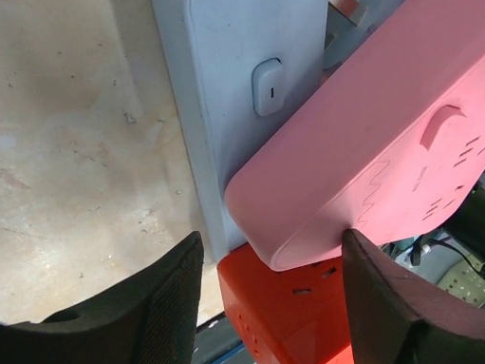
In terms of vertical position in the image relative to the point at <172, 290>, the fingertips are further up.
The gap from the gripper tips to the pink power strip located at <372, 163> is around 51 millimeters.
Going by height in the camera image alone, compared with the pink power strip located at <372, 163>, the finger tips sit lower.
